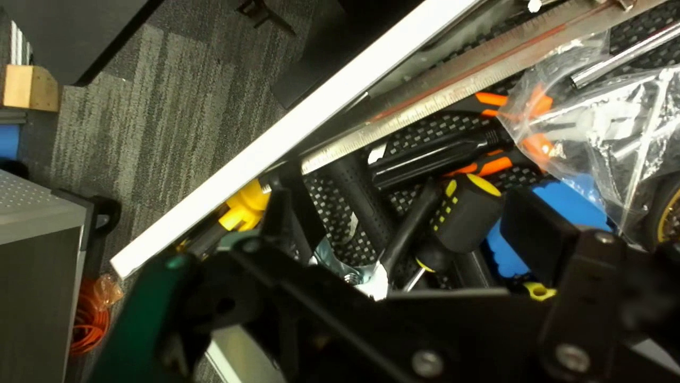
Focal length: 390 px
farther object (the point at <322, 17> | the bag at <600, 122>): the point at <322, 17>
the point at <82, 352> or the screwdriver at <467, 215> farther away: the point at <82, 352>
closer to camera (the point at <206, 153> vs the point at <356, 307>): the point at <356, 307>
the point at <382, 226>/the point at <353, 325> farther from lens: the point at <382, 226>
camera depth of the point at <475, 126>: 23.7 cm
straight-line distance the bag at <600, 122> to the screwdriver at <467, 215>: 9.0 cm
